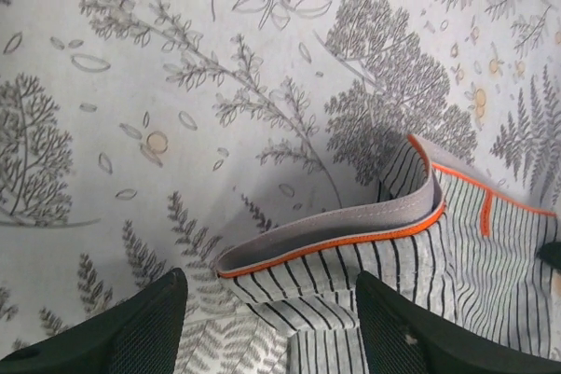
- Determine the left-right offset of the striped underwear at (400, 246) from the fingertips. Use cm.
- Estimate: 4.5 cm to the right.
